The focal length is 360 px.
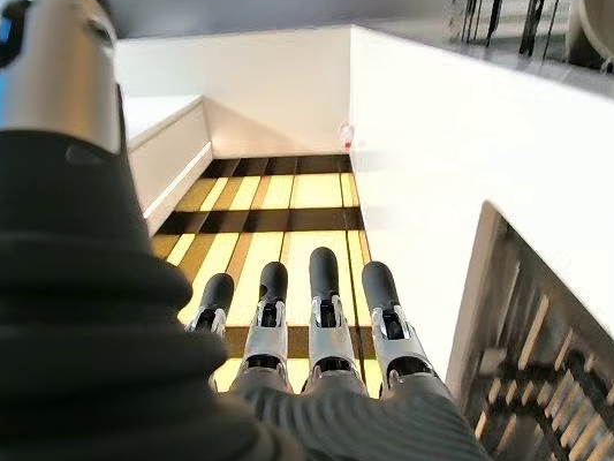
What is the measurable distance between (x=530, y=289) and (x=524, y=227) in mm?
106

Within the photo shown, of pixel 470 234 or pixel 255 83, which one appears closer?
pixel 470 234

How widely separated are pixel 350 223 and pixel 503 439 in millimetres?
895

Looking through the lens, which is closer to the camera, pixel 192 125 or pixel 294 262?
pixel 294 262

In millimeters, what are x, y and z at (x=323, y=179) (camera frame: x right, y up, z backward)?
(71, 231, -1621)

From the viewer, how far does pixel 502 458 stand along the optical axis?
0.46 meters

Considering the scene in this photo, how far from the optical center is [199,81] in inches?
65.81

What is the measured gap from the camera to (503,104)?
284 millimetres

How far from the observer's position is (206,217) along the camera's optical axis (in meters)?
1.39

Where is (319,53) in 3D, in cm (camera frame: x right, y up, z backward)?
(5.3, 76.6, -153.7)

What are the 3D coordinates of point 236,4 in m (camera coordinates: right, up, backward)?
(-0.399, 1.277, -1.973)

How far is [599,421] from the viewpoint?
12.98 inches

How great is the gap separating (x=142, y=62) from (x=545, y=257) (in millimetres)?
1901

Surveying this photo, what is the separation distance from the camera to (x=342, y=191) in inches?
58.98

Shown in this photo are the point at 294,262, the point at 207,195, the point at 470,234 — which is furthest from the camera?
the point at 207,195

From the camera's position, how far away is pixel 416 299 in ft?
1.85

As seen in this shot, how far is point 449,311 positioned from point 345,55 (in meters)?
1.40

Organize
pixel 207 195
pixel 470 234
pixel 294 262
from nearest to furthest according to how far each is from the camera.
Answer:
pixel 470 234 < pixel 294 262 < pixel 207 195

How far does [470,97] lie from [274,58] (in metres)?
1.42

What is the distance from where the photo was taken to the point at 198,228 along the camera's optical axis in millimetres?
1328

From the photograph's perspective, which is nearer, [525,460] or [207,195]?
[525,460]

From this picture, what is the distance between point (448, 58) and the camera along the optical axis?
0.41 metres

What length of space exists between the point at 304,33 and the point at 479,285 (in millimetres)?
1468
